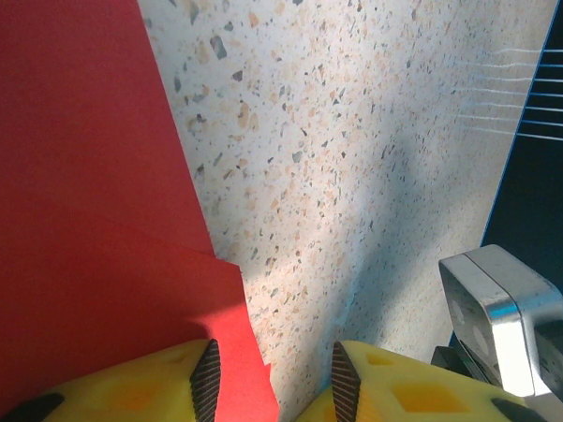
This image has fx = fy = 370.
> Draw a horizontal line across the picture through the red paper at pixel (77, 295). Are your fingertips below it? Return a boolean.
True
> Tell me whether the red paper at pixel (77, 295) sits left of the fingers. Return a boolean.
True
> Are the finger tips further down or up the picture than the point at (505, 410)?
Up
